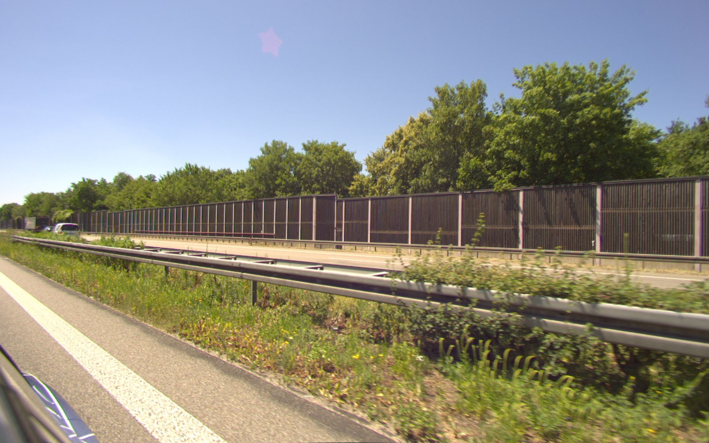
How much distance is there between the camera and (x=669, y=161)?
2479 centimetres

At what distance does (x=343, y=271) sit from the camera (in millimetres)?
12779

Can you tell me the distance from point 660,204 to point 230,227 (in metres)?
38.8

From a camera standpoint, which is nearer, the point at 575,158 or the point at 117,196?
the point at 575,158

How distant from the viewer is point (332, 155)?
1593 inches

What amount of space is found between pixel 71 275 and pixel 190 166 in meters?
59.0

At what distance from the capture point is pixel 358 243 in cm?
2861

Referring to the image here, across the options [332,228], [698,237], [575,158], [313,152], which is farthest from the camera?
[313,152]

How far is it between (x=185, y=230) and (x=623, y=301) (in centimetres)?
5487

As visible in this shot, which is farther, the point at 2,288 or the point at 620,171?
the point at 620,171

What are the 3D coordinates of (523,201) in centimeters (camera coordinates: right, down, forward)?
(1068, -111, 2259)

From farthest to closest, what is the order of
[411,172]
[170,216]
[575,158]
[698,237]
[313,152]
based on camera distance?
[170,216] → [313,152] → [411,172] → [575,158] → [698,237]

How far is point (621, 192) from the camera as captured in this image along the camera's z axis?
63.3ft

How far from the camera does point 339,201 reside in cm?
3300

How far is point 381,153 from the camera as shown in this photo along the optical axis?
3589 centimetres

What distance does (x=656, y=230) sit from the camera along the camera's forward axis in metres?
18.3

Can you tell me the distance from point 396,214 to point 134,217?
54838 millimetres

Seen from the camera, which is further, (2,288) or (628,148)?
(628,148)

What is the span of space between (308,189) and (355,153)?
24.2 feet

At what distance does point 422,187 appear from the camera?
28104 millimetres

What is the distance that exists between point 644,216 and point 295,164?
33.3 meters

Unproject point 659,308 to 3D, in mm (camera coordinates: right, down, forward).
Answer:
(2198, 605, 2607)

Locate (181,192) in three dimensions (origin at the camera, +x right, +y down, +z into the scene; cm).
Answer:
(-2783, -451, 6119)
